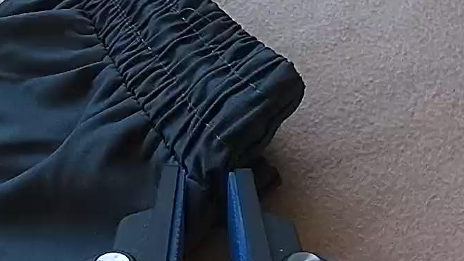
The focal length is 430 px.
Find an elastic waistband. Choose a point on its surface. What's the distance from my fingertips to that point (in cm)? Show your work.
Where the fingertips would meet: pixel (202, 191), depth ≈ 12.9 cm
Elastic waistband: pixel (211, 88), depth ≈ 15.0 cm
Forward = object depth - fingertip depth = 15.0 - 12.9 = 2.1 cm
Right of the fingertips ≈ 0.3 cm
Down from the fingertips ≈ -3.1 cm
Straight-line distance = √(forward² + right² + down²) = √(2.1² + 0.3² + (-3.1)²) = 3.8 cm
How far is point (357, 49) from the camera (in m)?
0.18
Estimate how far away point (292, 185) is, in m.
0.16
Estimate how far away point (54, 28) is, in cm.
19.8
